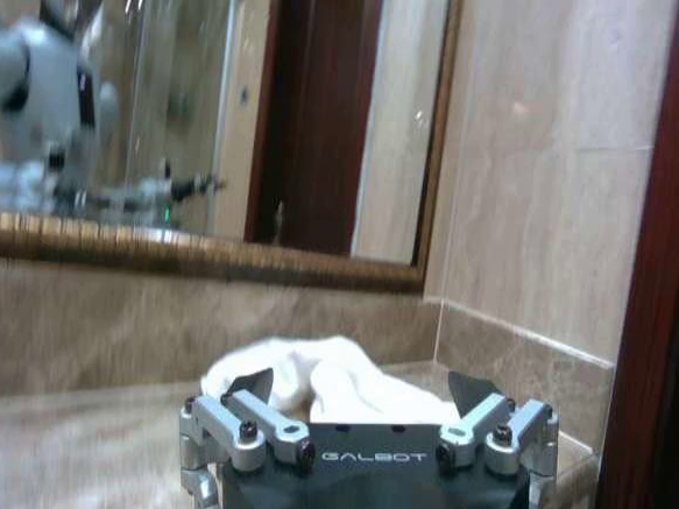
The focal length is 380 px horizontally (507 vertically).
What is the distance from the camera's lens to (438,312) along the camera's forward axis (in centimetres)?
90.0

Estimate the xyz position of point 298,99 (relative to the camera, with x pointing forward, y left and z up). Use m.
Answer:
(1.168, 0.125, 0.358)

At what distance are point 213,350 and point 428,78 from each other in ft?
2.279

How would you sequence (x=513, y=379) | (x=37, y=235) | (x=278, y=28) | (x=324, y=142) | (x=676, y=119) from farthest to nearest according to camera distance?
(x=278, y=28)
(x=324, y=142)
(x=513, y=379)
(x=676, y=119)
(x=37, y=235)

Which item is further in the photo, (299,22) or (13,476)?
(299,22)

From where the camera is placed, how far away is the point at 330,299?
2.330 ft

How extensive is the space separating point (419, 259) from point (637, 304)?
38.8 centimetres

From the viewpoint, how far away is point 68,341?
472mm

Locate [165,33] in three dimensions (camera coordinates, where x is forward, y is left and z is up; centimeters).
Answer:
(56.7, 25.8, 24.8)

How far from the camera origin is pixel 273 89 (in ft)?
4.283

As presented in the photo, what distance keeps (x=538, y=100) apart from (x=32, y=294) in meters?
0.900

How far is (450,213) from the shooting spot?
92.5cm

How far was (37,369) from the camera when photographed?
45.7cm

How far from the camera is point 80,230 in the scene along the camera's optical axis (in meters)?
0.466

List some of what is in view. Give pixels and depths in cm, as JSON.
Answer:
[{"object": "towel", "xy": [326, 382], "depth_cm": 53.0}]

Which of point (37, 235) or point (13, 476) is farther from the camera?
point (37, 235)

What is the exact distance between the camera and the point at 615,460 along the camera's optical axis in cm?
61.8

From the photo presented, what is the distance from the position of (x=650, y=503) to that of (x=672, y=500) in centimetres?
5.8
